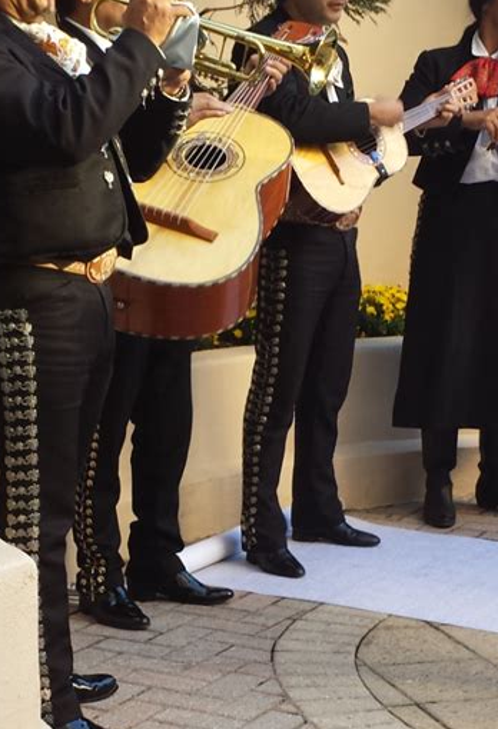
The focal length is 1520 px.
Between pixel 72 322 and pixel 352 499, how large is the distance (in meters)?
2.80

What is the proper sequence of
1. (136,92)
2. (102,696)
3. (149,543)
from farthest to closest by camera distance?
(149,543), (102,696), (136,92)

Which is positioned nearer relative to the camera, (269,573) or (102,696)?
(102,696)

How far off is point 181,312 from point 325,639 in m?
1.07

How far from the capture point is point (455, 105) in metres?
5.29

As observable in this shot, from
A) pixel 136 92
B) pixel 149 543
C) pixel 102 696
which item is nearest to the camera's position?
pixel 136 92

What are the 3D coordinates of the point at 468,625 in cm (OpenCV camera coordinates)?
(67, 79, 465)

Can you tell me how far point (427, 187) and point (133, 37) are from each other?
8.67 feet

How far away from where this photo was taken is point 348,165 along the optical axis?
16.6 ft

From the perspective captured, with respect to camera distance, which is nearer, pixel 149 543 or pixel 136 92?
pixel 136 92

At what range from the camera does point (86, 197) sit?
3.38 metres

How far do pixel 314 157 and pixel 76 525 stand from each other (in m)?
1.43

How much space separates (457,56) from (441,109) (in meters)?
0.49

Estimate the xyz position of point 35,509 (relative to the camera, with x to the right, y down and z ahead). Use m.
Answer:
(-0.49, 0.33, 3.50)

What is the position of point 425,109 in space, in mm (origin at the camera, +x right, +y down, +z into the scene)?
(619, -894, 5305)

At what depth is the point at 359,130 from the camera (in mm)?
4922

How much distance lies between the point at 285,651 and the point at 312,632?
0.18 metres

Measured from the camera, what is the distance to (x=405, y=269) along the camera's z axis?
894 cm

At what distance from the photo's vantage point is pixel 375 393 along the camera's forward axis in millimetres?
6129

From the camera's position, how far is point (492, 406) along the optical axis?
5804 millimetres

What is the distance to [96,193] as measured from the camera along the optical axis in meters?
3.41

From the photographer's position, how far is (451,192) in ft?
18.6

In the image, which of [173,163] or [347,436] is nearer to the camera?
[173,163]
